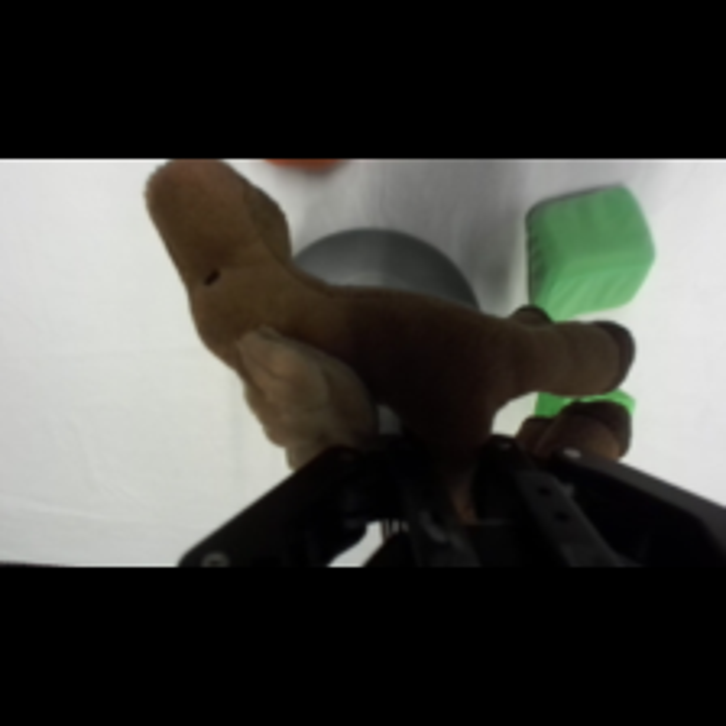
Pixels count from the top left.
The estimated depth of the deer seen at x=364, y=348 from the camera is 124 mm.
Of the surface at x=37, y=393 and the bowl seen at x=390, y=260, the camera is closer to the bowl seen at x=390, y=260.
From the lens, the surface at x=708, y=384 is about 357 mm away.
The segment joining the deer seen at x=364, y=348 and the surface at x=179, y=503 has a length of 419 mm.
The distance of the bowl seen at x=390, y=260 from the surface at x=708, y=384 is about 311 mm.
